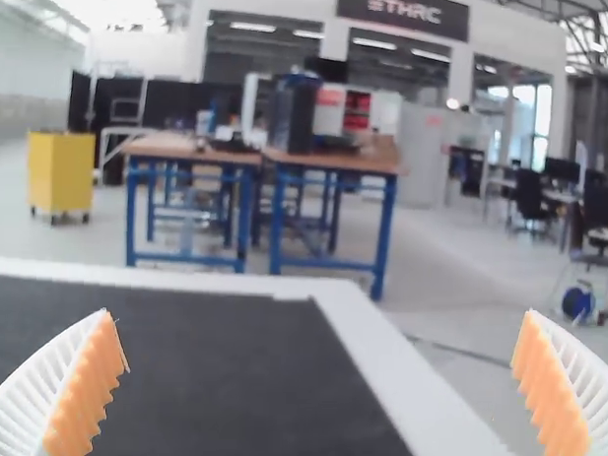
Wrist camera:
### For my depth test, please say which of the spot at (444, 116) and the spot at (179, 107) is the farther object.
The spot at (444, 116).

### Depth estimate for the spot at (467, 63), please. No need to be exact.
4.9 metres.

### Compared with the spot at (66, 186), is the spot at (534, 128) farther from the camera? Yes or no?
Yes.

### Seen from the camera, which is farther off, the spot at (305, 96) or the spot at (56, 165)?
The spot at (56, 165).

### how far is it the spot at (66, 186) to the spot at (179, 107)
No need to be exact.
1.3 metres.

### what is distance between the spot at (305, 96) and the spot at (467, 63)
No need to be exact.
3.1 metres.

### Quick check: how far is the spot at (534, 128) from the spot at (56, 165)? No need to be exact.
4.8 metres.

